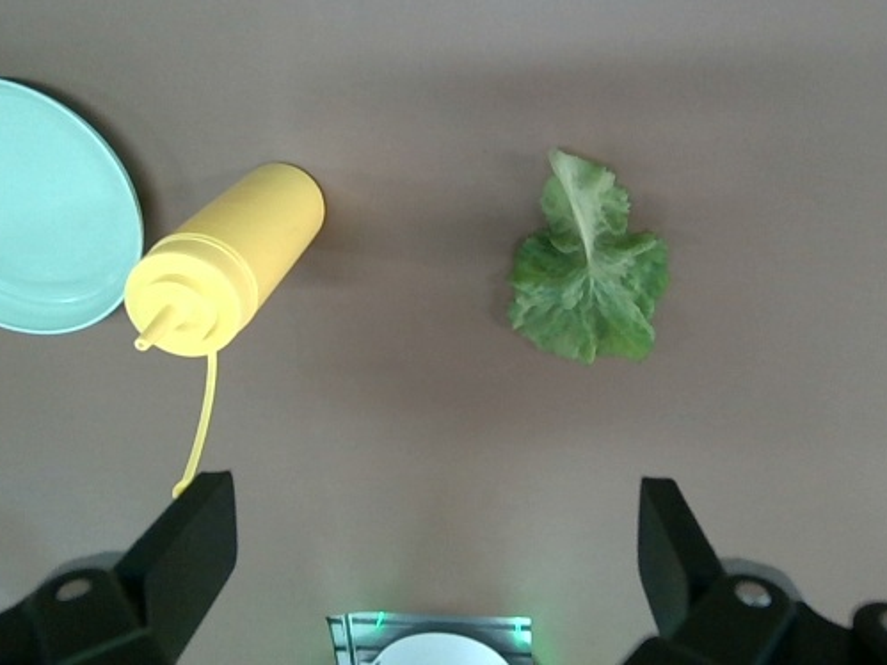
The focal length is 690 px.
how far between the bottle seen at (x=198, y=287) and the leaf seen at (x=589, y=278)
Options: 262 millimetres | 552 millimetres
262 millimetres
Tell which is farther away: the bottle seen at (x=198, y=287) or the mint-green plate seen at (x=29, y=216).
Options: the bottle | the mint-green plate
the mint-green plate
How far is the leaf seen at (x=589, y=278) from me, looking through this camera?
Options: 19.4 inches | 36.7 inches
19.4 inches
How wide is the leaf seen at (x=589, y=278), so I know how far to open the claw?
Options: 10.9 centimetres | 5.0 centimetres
10.9 centimetres
